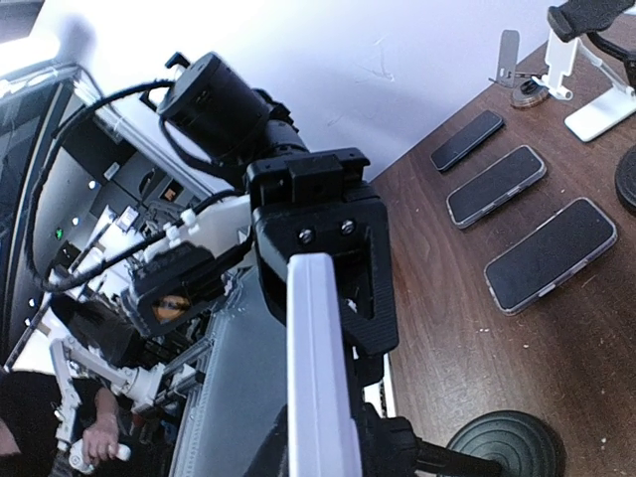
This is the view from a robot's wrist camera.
What's the camera depth reading for the spot at (x=589, y=56)?
10.9 inches
Work out how far the spot at (x=96, y=133) is from the camera's viewpoint.
30.4 inches
What's the distance to the spot at (x=339, y=232) from the camera position?
6.4 inches
Report the point-to-point distance between the spot at (x=561, y=232) and the spot at (x=131, y=293).
14.9 inches
How far off is the spot at (x=178, y=408) from whoever took this picture?
31.7 inches
At what distance from the camera does the spot at (x=447, y=291) appear?
15.3 inches
Okay, how far behind the spot at (x=131, y=293) does the spot at (x=561, y=232) sit?
6.1 inches
